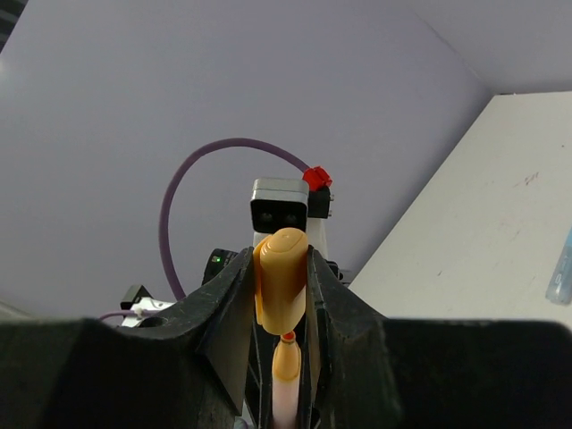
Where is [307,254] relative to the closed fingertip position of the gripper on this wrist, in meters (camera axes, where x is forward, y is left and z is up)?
(-0.014, -0.011, 0.002)

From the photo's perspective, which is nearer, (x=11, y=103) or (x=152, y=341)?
(x=152, y=341)

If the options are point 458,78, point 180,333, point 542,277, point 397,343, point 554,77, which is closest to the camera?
point 397,343

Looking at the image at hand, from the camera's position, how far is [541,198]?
537 mm

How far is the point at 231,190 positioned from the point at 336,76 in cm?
33.4

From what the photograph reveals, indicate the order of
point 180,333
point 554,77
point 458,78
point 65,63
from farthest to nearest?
1. point 458,78
2. point 65,63
3. point 554,77
4. point 180,333

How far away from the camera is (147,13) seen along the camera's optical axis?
664 mm

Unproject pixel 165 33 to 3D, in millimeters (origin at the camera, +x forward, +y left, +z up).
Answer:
(677, 248, 348)

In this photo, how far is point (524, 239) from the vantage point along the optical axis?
20.65 inches

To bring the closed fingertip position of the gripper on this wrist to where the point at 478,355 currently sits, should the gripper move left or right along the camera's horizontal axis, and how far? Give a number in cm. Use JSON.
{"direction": "right", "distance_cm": 2.2}

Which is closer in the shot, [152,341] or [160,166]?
[152,341]

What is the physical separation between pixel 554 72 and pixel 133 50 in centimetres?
77.8

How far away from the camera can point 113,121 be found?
0.703 meters

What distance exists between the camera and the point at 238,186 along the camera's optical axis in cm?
77.6

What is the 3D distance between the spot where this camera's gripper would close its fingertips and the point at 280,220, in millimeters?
118

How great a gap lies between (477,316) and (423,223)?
268mm

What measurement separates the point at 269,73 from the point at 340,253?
443 millimetres

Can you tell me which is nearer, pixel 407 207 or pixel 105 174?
pixel 105 174

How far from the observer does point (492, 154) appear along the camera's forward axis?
68.5cm

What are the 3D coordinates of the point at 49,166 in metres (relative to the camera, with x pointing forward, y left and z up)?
(0.707, 0.495, 0.093)

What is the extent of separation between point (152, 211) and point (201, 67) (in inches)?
12.59

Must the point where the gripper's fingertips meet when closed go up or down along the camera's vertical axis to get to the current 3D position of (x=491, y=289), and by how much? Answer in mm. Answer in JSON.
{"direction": "down", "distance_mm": 97}

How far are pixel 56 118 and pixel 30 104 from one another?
5.0cm

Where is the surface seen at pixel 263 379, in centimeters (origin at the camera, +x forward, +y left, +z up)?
(21.5, 1.8, -10.3)

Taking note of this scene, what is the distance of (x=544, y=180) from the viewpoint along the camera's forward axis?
0.551 metres

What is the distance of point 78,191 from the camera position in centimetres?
72.8

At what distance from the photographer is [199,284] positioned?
0.817 metres
